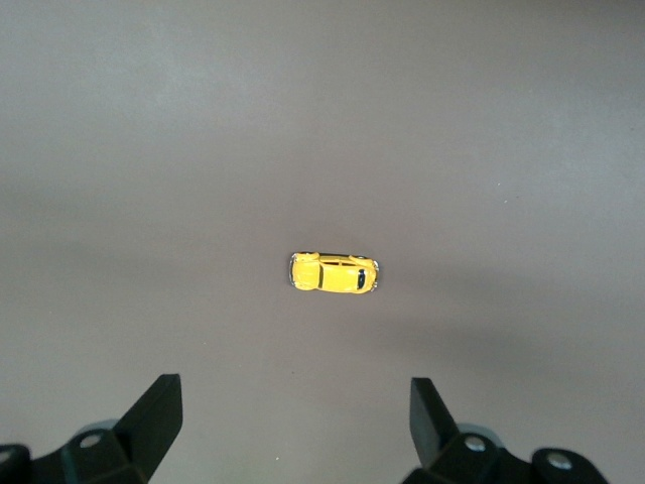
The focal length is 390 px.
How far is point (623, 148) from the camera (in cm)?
46.8
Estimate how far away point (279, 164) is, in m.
0.484
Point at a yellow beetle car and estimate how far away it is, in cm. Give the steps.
Location: (335, 273)
Edges: (291, 270), (377, 276)
Apparent size = √((377 - 291)² + (276 - 270)²) = 86 px
Actual size ≈ 10.9 cm
Depth = focal length × actual size / apparent size = 390 × 10.9 / 86 = 49.4 cm
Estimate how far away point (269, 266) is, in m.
0.511
